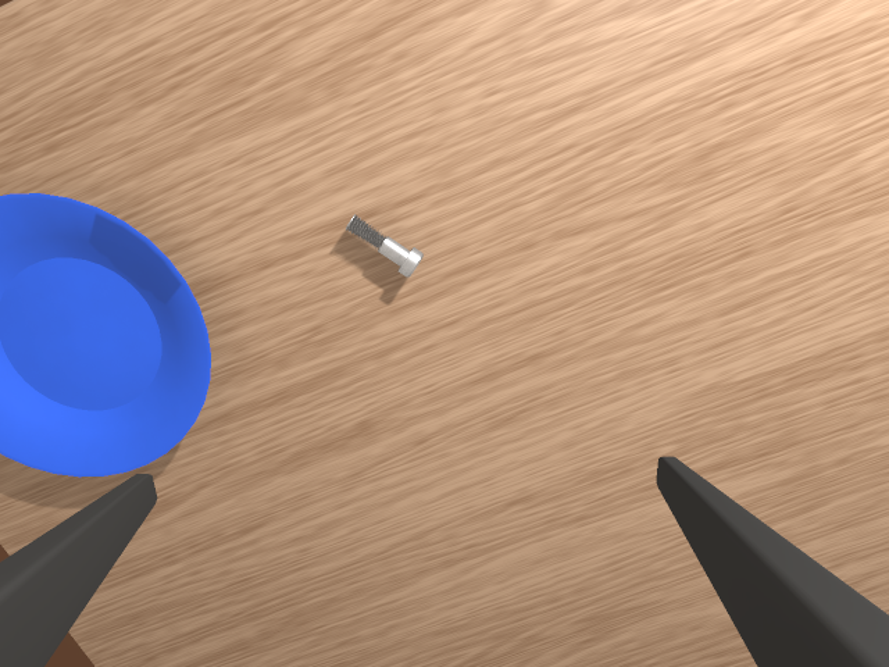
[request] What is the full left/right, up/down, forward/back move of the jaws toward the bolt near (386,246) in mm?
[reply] 26 left; 15 up; 231 forward
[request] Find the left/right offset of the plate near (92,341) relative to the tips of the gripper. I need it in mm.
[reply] 226 left
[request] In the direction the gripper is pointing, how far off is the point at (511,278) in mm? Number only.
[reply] 246
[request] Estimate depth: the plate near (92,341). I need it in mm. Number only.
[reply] 358
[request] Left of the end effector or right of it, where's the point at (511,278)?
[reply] right
